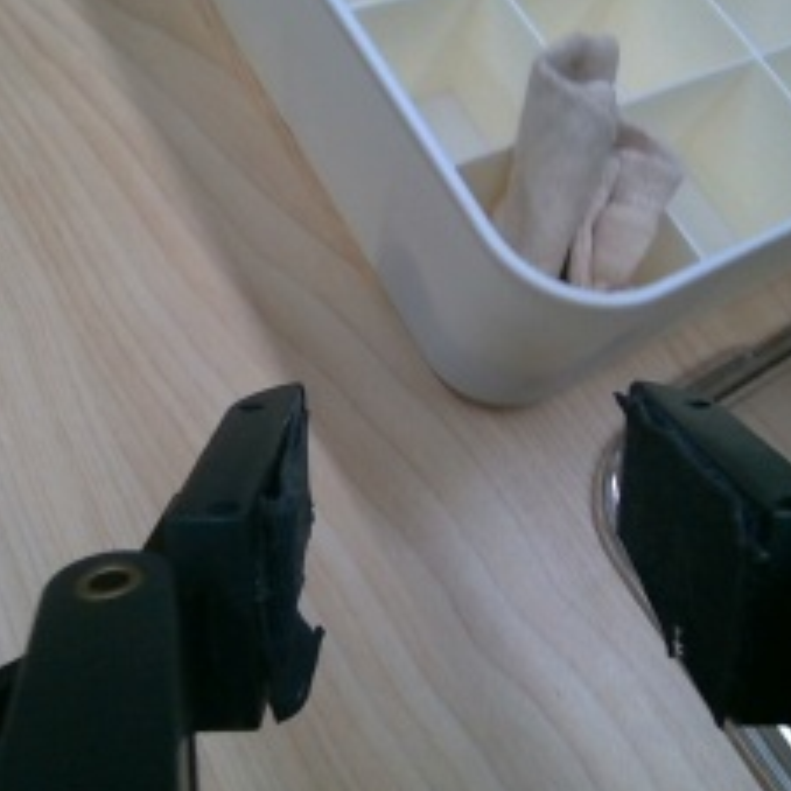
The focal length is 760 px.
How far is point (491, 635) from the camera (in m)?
0.20
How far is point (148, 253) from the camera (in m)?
0.22
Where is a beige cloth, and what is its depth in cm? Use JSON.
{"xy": [596, 176], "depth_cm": 17.4}
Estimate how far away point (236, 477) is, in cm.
7.8
